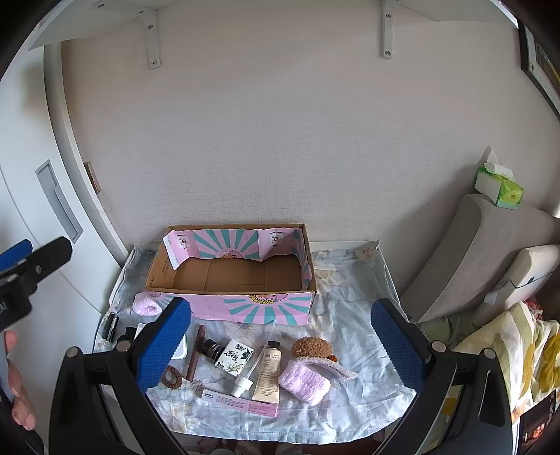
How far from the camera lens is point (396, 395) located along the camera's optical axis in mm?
244

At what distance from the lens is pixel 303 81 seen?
0.869 ft

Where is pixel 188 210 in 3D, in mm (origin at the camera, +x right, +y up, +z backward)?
(-191, 53, -419)

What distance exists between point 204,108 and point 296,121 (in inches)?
5.95

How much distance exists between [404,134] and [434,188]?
0.502 feet

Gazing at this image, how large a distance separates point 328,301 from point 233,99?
402 millimetres

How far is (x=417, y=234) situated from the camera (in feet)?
1.511

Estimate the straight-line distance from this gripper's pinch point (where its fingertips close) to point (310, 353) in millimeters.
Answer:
223

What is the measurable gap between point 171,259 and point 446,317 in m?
0.783

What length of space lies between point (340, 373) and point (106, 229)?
58.5cm

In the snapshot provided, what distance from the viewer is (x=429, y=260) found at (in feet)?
1.641

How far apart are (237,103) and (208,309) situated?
35.0 cm

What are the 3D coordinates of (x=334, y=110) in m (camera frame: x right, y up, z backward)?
(0.088, 0.200, -0.295)

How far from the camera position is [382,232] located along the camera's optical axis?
46.4 centimetres

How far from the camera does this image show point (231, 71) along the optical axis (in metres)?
0.250

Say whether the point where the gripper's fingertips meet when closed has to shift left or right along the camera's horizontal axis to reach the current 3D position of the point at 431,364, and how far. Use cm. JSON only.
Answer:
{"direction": "right", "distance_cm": 5.3}

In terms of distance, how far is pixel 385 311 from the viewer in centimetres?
8.7

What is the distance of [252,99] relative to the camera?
0.287 meters

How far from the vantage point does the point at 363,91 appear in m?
0.267

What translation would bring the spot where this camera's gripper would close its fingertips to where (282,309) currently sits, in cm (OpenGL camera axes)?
(0.4, -8.8, -21.8)

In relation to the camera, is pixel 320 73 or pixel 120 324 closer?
pixel 320 73

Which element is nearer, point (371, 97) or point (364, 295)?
point (371, 97)

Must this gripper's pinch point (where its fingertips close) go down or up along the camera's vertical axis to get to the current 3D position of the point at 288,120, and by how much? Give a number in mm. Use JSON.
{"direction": "up", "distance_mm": 222}

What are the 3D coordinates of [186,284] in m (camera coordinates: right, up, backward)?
(-0.206, -0.108, -0.435)
